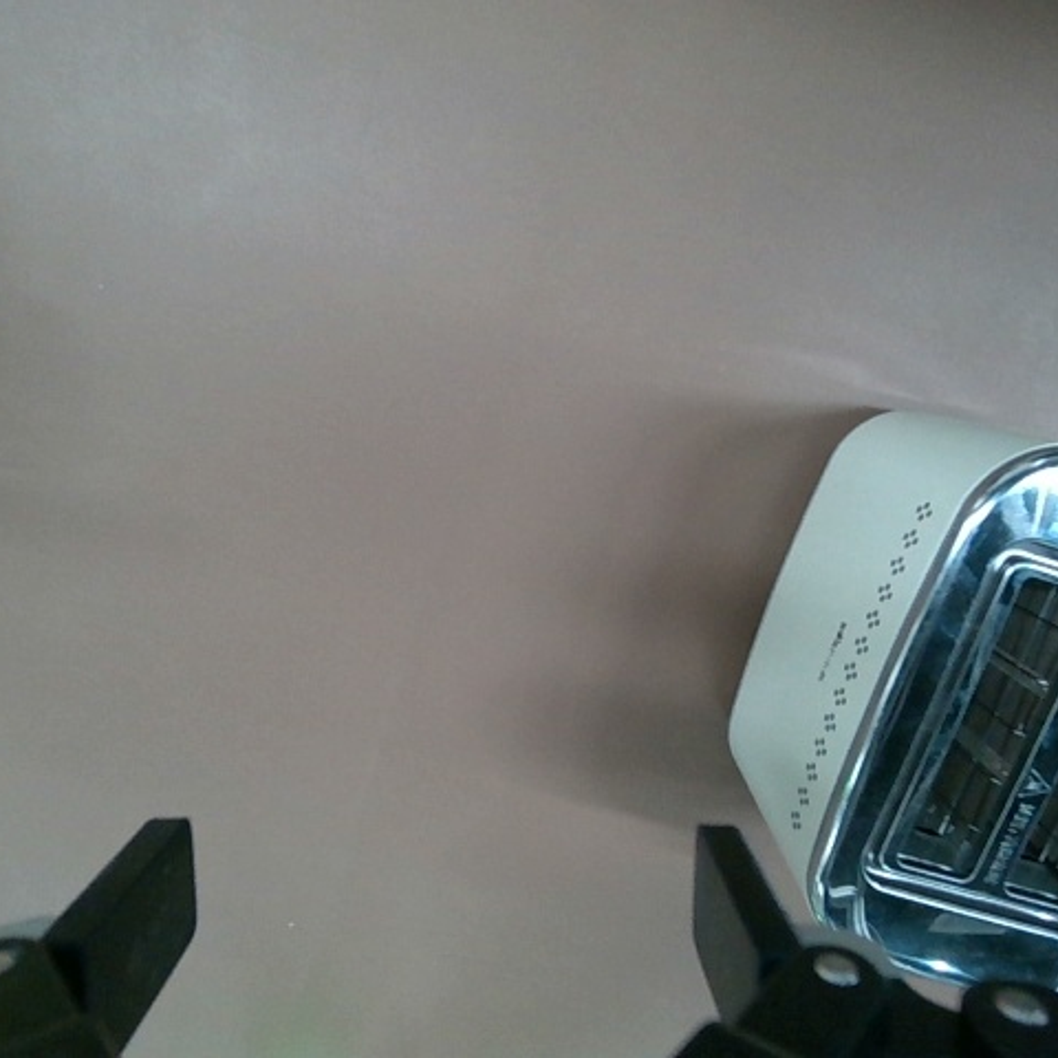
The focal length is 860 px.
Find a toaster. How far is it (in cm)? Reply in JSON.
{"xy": [970, 726], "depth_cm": 38.0}
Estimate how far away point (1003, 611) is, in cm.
34.9
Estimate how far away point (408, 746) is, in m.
0.56
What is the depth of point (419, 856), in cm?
57.7
